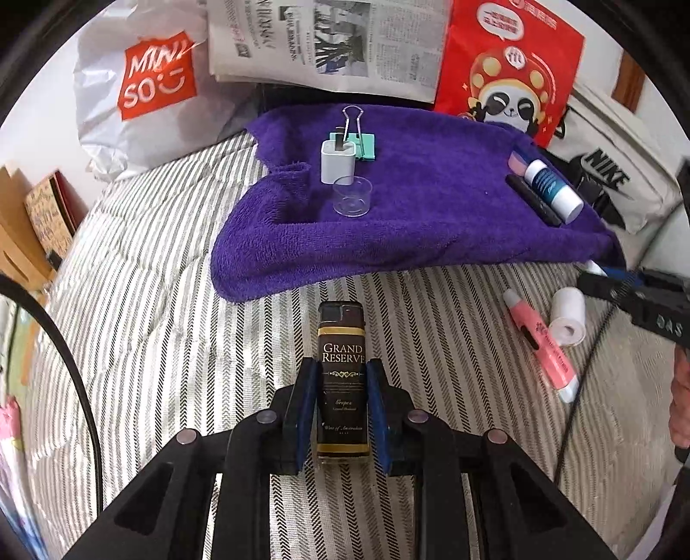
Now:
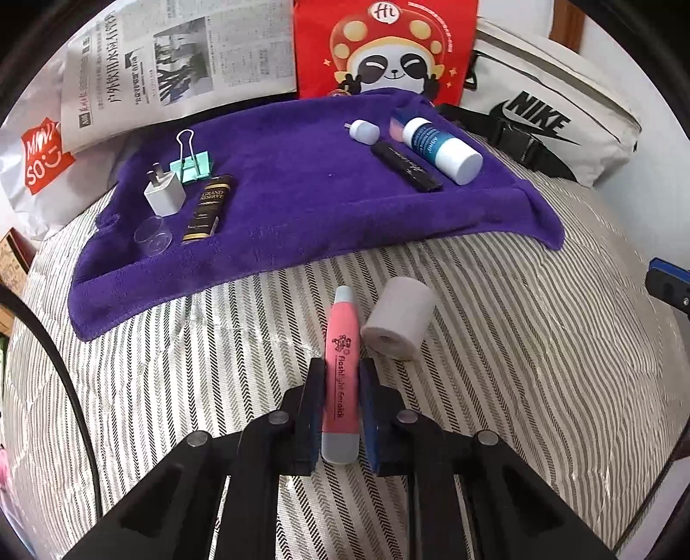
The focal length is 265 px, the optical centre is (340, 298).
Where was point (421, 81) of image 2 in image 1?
[527, 122]
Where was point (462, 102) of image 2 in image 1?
[549, 146]
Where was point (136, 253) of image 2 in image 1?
[315, 212]
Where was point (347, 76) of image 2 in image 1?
[478, 103]
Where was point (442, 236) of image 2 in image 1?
[564, 262]
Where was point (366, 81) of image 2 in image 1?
[490, 112]
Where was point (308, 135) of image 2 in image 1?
[448, 148]
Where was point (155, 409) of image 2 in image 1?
hidden
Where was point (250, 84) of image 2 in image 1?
[399, 84]
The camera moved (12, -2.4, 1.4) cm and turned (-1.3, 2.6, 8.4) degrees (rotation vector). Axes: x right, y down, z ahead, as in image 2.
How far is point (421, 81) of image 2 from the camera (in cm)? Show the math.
In image 1: (527, 122)
Lens distortion: too large to triangulate
Depth by eye: about 24.2 cm
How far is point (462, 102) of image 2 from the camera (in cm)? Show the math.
In image 1: (549, 146)
Lens distortion: too large to triangulate
Depth by eye: about 27.6 cm
